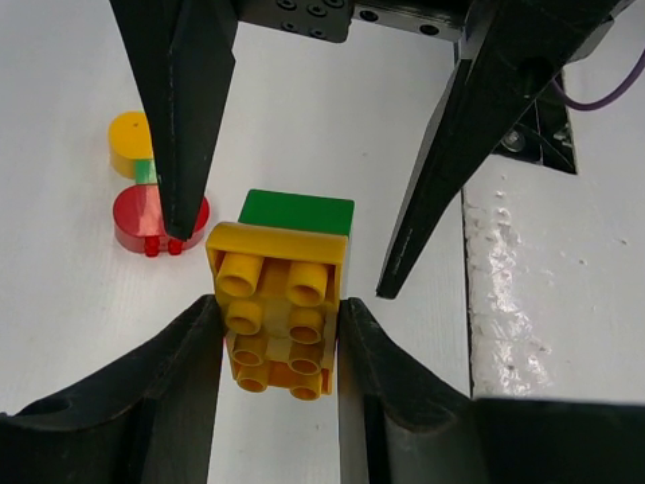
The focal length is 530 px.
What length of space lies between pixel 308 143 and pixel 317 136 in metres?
0.012

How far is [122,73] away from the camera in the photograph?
405 millimetres

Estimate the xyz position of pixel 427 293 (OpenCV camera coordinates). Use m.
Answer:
(0.084, 0.041, 0.424)

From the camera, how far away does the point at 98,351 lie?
329 mm

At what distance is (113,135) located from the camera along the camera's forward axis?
1.155 ft

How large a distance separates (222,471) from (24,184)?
0.234 meters

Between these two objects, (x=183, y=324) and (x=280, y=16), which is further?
(x=280, y=16)

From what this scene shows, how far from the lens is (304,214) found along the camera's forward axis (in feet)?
0.476

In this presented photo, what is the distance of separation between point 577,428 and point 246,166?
39.2cm

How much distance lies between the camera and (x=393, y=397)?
0.080 metres

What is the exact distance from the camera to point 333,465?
35.2 cm

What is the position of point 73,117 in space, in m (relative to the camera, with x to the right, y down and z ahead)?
(-0.185, -0.092, 0.379)

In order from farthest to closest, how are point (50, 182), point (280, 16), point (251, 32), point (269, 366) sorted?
point (251, 32) → point (50, 182) → point (280, 16) → point (269, 366)

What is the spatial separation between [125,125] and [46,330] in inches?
5.75

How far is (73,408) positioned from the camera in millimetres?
71

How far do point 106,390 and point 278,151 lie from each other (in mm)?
358

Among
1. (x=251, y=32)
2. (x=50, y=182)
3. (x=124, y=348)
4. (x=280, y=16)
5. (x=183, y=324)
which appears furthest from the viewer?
(x=251, y=32)

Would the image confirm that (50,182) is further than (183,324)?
Yes

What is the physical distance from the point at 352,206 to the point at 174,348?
6.8cm

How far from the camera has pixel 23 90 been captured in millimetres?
374

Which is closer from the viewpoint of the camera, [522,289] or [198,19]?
[198,19]

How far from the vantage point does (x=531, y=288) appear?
0.457 m

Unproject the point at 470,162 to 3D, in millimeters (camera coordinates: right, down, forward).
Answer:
(37, -20, 132)
